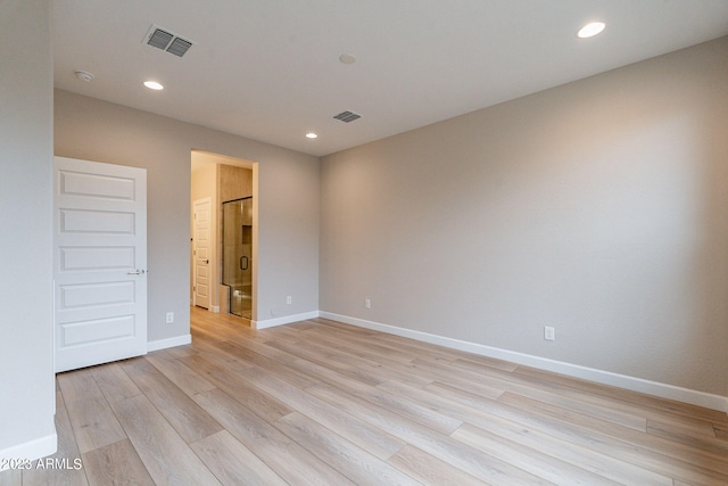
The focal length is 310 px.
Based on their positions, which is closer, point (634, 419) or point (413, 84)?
point (634, 419)

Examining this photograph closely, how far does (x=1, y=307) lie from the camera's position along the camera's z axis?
5.54 ft

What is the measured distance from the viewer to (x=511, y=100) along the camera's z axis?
10.9ft

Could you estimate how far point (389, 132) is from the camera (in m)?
4.33

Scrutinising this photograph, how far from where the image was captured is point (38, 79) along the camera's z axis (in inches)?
70.2

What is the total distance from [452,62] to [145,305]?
399 centimetres

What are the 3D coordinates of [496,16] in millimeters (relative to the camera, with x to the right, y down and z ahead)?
(899, -1536, 2111)

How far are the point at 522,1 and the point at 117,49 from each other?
2996 millimetres

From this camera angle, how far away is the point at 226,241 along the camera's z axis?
5969mm

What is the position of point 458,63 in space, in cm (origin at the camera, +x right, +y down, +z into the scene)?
(81, -153, 265)

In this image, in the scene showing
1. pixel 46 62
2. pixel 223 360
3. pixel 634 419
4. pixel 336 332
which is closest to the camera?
pixel 46 62

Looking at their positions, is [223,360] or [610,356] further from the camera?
[223,360]

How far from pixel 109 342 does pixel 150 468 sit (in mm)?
2138

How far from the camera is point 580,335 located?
114 inches

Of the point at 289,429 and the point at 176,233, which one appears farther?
the point at 176,233

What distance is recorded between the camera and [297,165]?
5.19 meters

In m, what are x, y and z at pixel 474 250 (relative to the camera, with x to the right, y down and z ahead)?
(1.28, 0.09, 3.61)

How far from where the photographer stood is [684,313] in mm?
2453

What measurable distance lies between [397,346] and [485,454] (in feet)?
6.75

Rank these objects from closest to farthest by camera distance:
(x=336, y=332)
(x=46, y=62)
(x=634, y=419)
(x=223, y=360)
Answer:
(x=46, y=62)
(x=634, y=419)
(x=223, y=360)
(x=336, y=332)

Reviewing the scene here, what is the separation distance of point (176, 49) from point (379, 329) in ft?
12.8

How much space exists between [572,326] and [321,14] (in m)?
3.34

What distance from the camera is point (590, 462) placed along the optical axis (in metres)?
1.77
